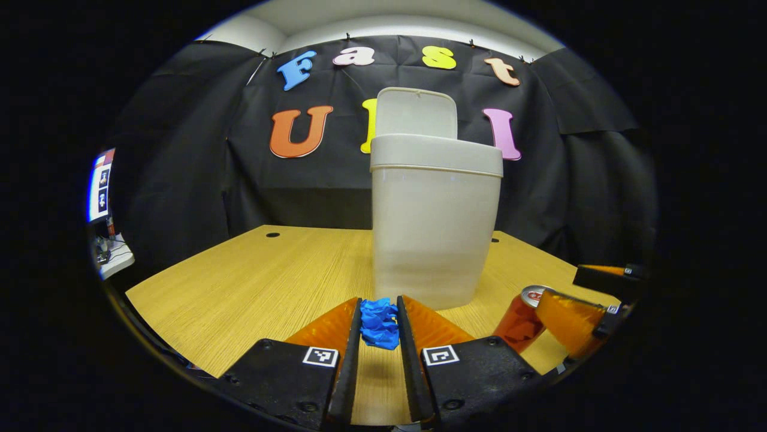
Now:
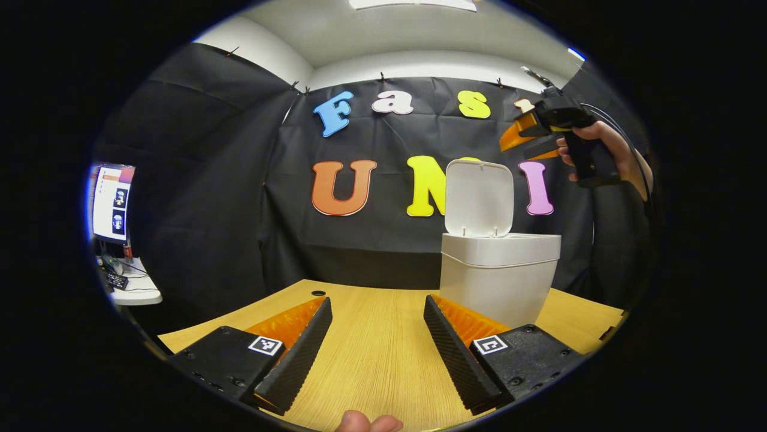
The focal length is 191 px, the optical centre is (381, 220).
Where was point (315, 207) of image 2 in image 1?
[272, 152]
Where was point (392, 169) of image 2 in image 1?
[348, 112]
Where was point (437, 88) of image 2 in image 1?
[401, 44]
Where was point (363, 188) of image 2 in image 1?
[318, 130]
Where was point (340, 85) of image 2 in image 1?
[306, 47]
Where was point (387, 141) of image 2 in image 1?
[345, 89]
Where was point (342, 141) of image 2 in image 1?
[301, 92]
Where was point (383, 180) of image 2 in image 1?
[339, 122]
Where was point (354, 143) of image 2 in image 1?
[313, 93]
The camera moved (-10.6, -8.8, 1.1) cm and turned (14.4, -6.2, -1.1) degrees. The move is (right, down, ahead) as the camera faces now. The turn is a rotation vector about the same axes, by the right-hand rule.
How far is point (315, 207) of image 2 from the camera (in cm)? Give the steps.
Match in image 1: (272, 152)
Lens distortion: too large to triangulate
Estimated depth ≈ 82.1 cm
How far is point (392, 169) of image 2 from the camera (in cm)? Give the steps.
Match in image 1: (348, 112)
Lens distortion: too large to triangulate
Estimated depth ≈ 82.5 cm
